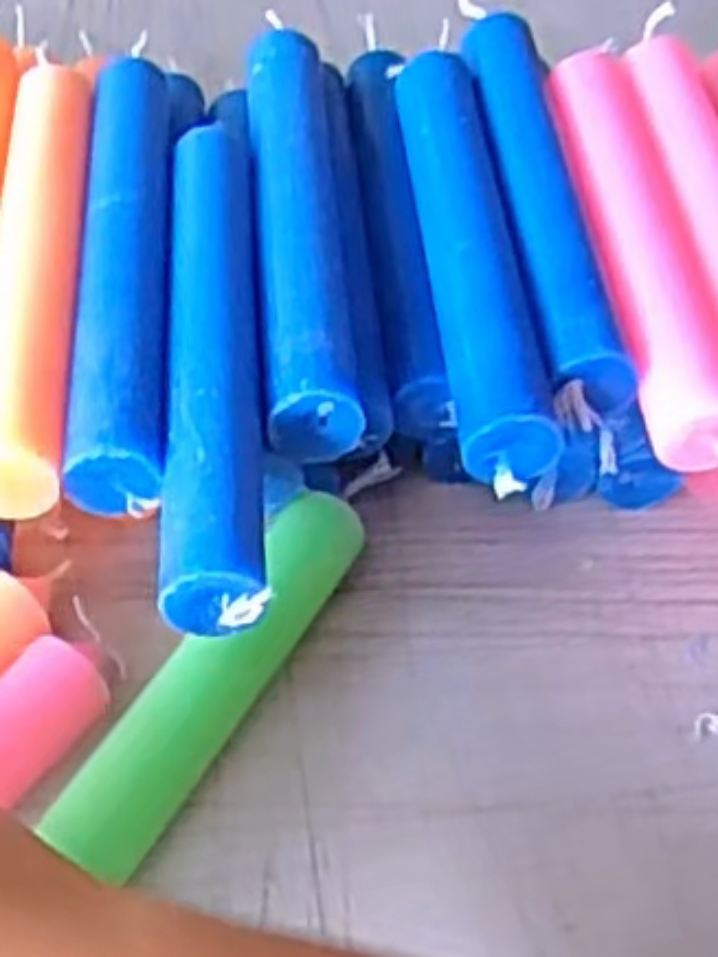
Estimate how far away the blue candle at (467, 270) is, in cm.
45.7
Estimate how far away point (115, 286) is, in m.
0.434
